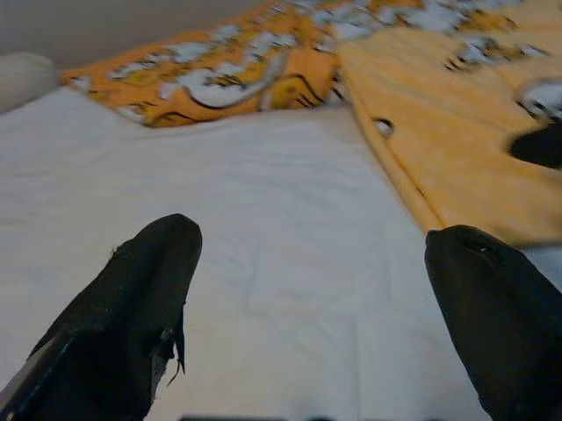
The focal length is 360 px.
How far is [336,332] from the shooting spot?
288 millimetres

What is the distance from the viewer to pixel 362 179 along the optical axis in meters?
0.423

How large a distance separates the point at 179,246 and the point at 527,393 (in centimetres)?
7.5

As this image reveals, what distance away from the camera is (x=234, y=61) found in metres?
0.837

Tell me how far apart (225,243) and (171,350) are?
311 millimetres

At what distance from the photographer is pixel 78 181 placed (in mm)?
558

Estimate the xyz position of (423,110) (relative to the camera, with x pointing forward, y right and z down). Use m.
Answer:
(0.421, 0.165, -0.117)

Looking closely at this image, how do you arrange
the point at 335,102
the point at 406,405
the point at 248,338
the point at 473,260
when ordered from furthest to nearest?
1. the point at 335,102
2. the point at 248,338
3. the point at 406,405
4. the point at 473,260

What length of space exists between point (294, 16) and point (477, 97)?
29.21 inches

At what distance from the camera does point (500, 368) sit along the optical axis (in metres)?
0.068

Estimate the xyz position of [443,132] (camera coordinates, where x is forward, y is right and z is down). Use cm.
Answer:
(39.3, 17.6, -8.5)

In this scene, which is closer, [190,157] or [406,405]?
[406,405]

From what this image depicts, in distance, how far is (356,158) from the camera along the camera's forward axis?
458 millimetres

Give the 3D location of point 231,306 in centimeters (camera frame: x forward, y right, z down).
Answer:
(32.3, -4.7, 8.7)

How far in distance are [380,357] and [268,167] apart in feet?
0.951

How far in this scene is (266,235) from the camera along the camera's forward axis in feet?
1.268

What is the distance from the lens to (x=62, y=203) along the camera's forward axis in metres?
0.513

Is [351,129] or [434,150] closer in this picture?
[434,150]

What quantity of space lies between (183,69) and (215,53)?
0.109 metres

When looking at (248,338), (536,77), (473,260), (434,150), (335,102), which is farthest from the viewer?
(335,102)

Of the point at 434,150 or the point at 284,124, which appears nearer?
the point at 434,150

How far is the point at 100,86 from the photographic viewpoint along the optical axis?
884 millimetres

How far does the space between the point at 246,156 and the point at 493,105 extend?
32.9cm
